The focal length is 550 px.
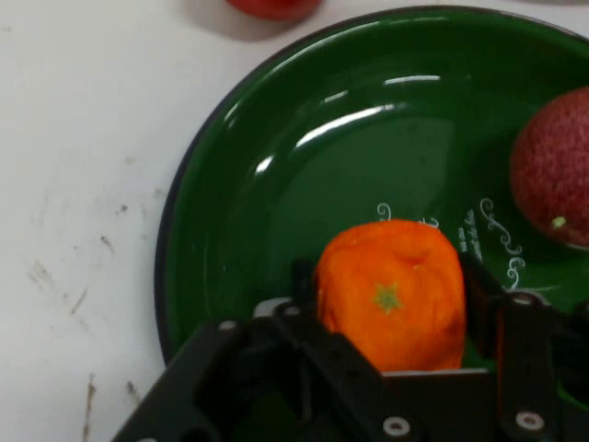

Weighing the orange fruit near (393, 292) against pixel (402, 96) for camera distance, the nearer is the orange fruit near (393, 292).
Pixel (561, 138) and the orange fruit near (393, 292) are 9 cm apart.
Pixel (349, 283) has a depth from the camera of 17 cm.
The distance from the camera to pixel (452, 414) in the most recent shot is 10 cm.
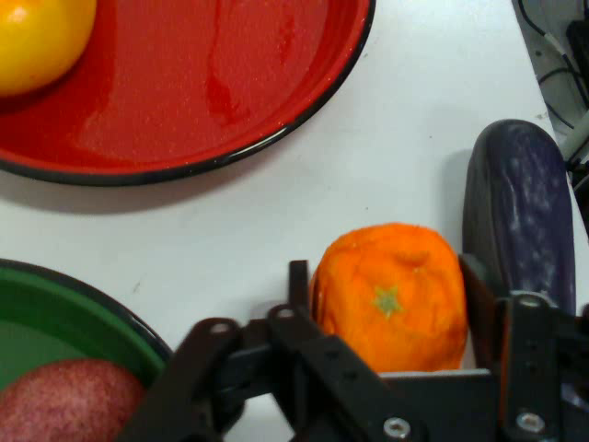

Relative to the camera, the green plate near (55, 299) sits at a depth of 21 cm.
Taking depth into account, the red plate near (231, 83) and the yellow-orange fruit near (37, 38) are 9 cm apart.
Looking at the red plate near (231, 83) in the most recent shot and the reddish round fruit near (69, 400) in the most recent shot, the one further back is the red plate.
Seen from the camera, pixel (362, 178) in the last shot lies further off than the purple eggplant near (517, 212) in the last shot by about 4 cm.
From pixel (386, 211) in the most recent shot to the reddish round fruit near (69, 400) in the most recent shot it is 16 cm.
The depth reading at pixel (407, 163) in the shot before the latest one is 24 cm.
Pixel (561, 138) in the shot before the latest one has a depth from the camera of 20 cm.
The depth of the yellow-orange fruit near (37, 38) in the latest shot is 25 cm.
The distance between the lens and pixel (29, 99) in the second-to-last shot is 26 cm.
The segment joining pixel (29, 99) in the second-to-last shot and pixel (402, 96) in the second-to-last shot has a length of 17 cm.
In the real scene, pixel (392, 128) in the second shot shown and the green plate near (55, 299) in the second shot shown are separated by 17 cm, point to point.
